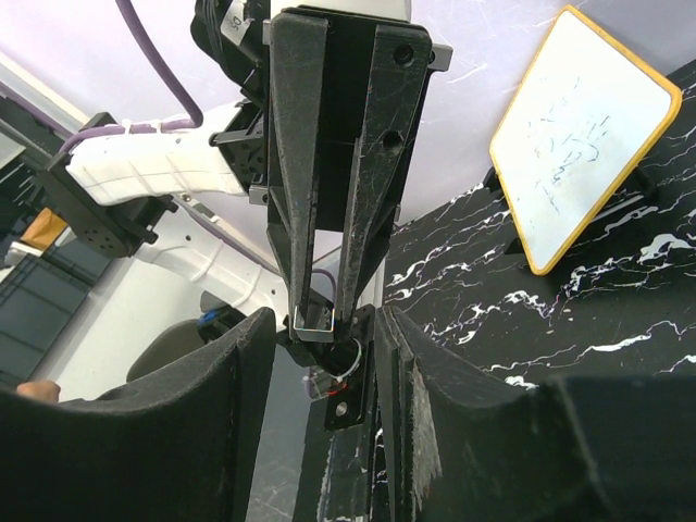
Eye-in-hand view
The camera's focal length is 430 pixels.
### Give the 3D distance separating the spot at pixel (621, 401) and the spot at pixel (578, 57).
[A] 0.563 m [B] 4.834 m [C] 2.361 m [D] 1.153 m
[A]

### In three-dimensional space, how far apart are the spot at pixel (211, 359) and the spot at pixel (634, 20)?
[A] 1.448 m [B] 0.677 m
[B]

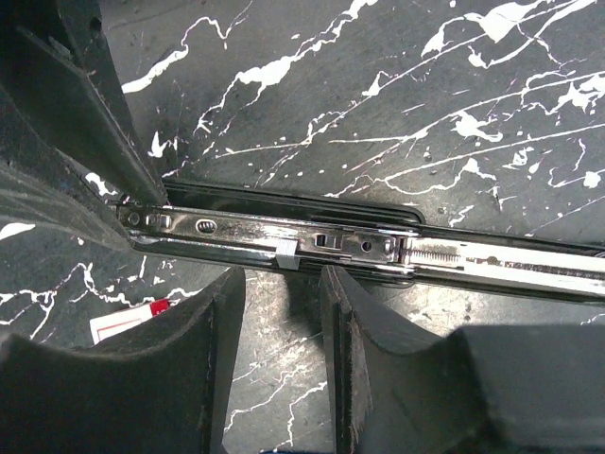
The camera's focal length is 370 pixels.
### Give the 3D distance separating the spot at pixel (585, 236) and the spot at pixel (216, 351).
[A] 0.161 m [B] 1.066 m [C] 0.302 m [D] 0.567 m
[A]

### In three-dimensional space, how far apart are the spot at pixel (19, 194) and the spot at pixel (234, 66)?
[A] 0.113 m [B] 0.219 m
[A]

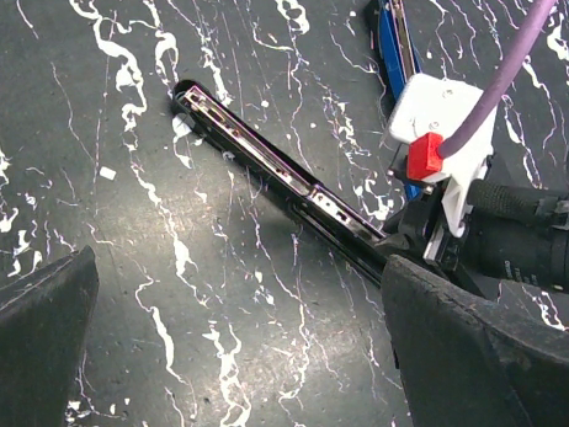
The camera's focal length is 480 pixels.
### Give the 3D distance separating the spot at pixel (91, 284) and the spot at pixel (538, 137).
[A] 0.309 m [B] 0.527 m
[B]

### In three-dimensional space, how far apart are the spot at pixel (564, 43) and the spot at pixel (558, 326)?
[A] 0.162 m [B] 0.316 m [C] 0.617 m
[B]

